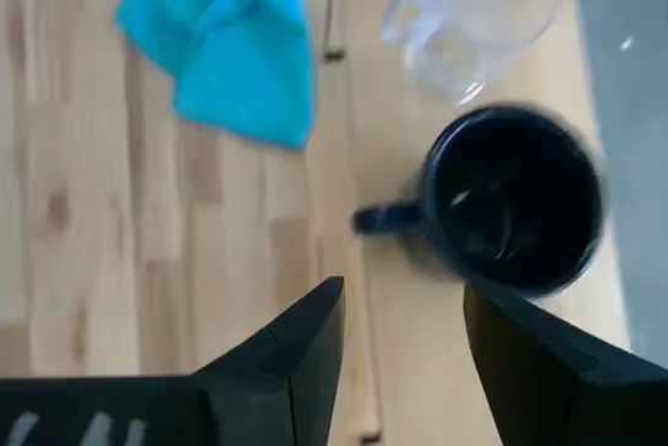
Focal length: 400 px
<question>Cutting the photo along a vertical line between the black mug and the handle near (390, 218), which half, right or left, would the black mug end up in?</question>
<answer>Right</answer>
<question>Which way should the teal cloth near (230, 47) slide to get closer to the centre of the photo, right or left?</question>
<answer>Right</answer>
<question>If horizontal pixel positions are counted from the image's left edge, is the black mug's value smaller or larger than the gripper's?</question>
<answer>Larger</answer>
